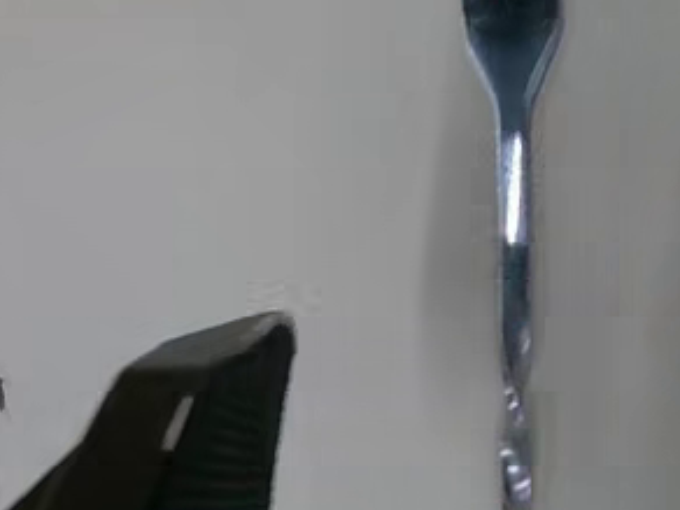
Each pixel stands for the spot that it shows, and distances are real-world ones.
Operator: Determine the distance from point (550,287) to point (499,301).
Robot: Roughly 0.8 cm
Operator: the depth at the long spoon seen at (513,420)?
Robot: Roughly 13.3 cm
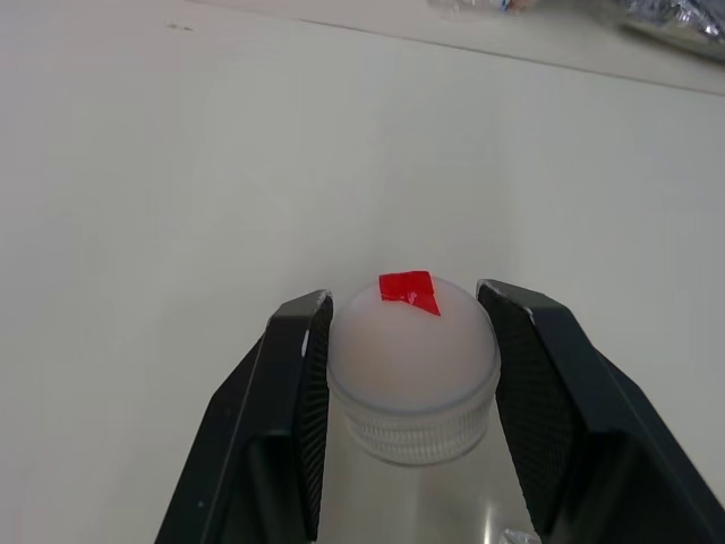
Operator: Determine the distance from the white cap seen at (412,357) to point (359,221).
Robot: Roughly 8.6 cm
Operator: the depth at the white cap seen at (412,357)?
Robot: Roughly 8.1 cm
